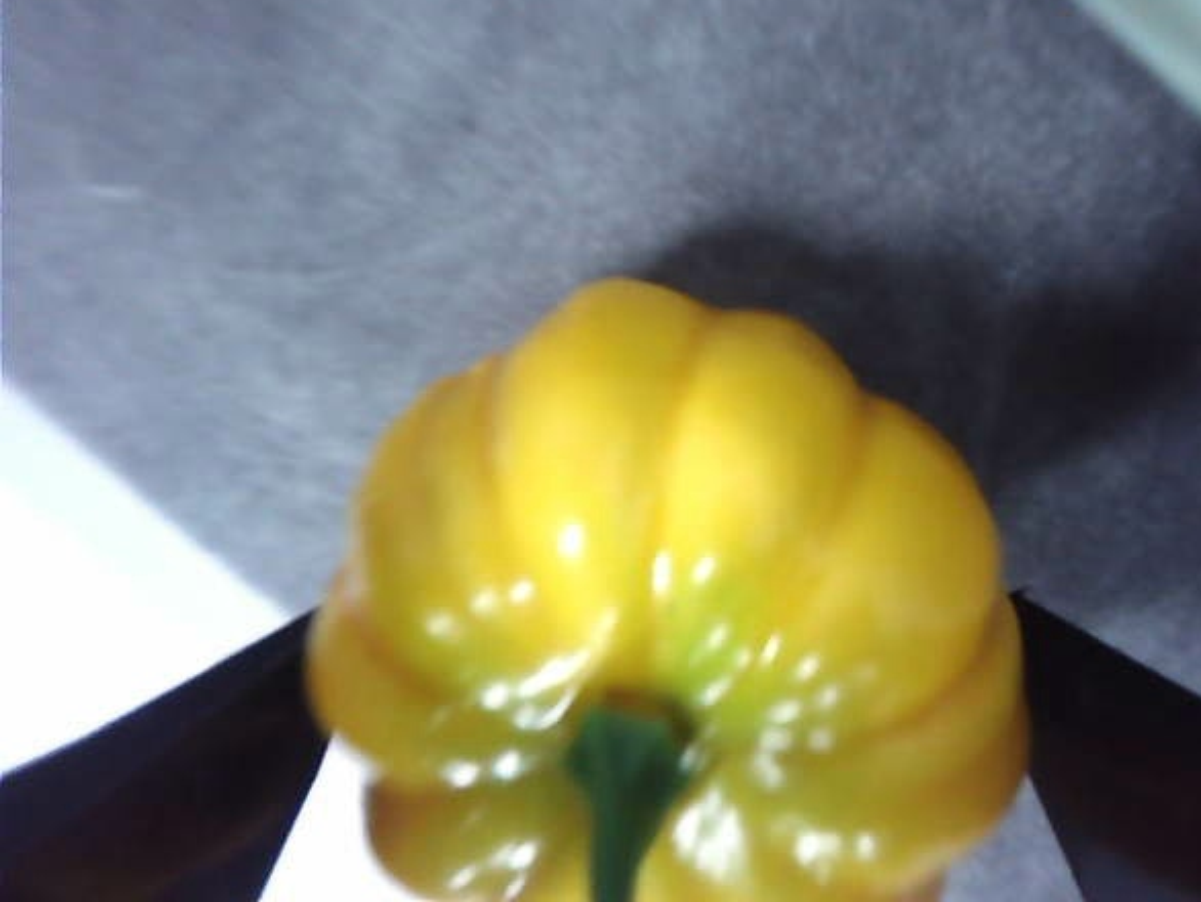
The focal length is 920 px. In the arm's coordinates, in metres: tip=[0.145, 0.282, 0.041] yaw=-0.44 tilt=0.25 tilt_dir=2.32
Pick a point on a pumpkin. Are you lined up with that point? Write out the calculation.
Pumpkin: pixel (677, 536)
Going straight down, the gripper lands at: (679, 629)
Gap right in the image ≈ 0.007 m
Gap up in the image ≈ 0.029 m
Image right, in the arm's axes = (cos(yaw), sin(yaw)) = (cos(-0.44), sin(-0.44)) = (0.905, -0.426)
Image up, in the arm's axes = (-sin(yaw), cos(yaw)) = (0.426, 0.905)
Move = gap right · image right + gap up · image up = 0.007 · (0.905, -0.426) + 0.029 · (0.426, 0.905) = (0.019, 0.023) m
Goal = tip + move = (0.145, 0.282) + (0.019, 0.023) = (0.164, 0.305) m
Distance to move = √(0.019² + 0.023²) = 0.030 m
Lined up (within 0.02 m)? 0.030 ≥ 0.02, so no
